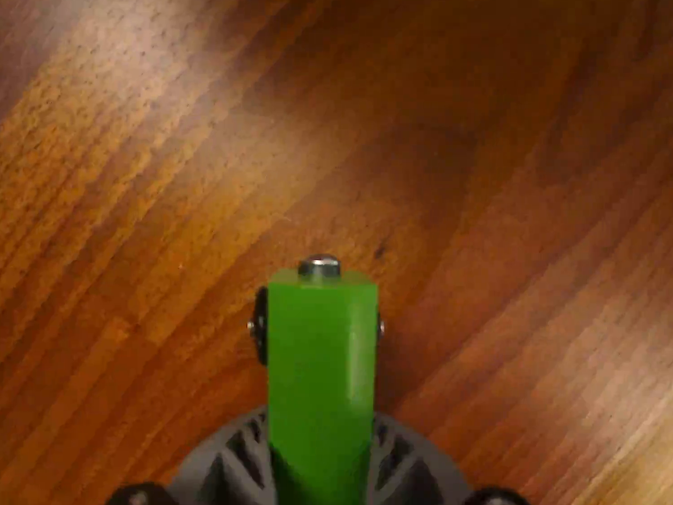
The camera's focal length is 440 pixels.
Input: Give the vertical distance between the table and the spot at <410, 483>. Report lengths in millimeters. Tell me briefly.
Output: It's 42 mm up.
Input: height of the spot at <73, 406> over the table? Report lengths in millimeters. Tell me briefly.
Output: Its height is 0 mm.
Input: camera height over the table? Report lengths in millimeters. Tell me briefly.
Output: The camera is at 124 mm.
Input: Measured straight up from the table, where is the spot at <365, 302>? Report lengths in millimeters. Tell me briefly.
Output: It's 34 mm up.
